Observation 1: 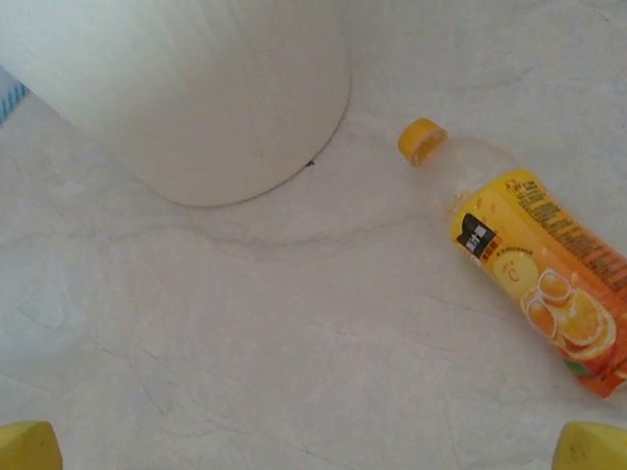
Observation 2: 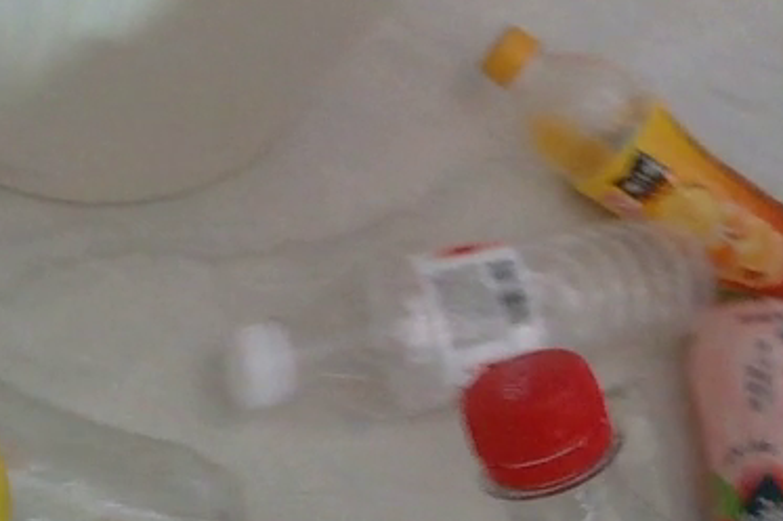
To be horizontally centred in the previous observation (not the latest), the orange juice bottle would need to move left.
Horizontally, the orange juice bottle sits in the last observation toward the right.
